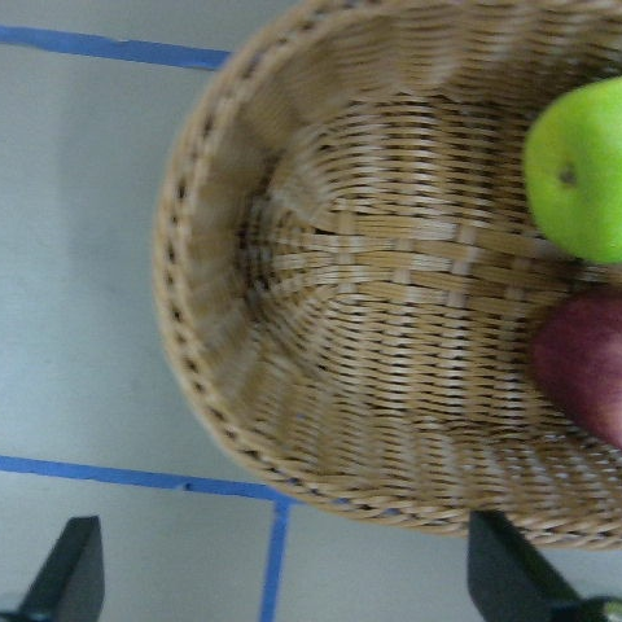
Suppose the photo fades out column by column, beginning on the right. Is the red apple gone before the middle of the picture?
yes
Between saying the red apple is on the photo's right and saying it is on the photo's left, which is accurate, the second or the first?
the first
